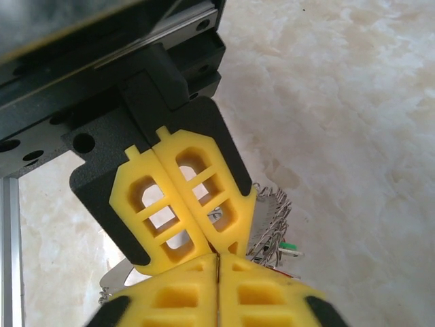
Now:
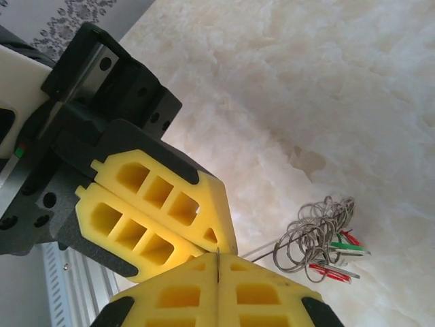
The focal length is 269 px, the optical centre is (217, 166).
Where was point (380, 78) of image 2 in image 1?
[365, 126]
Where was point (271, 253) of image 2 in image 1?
hidden
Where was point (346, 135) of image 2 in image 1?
[324, 165]
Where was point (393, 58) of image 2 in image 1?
[379, 113]
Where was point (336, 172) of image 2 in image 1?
[307, 195]
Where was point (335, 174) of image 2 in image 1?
[305, 196]
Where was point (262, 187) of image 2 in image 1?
hidden
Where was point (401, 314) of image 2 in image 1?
out of view
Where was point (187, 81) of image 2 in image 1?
hidden
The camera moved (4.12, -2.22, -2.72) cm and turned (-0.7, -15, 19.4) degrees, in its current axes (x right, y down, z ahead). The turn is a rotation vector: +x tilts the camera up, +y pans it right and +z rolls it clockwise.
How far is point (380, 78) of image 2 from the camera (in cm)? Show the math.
In image 1: (365, 126)
Lens distortion: small
Without the rotation = (365, 126) rotated by (0.7, 15, -19.4) degrees = (445, 44)
Disparity in x = 445 - 380 = 65 px
Pixels from centre = 445 - 217 = 228 px
Depth = (focal length * move right - pixels from centre * move ahead) / disparity = (269 * 4.12 - 228 * (-2.72)) / 65 = (1108.28 - (-620.16)) / 65 = 1728.44 / 65 = 26.6 cm
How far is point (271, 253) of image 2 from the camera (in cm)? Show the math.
In image 1: hidden, so can't triangulate
Depth ~ 26.1 cm
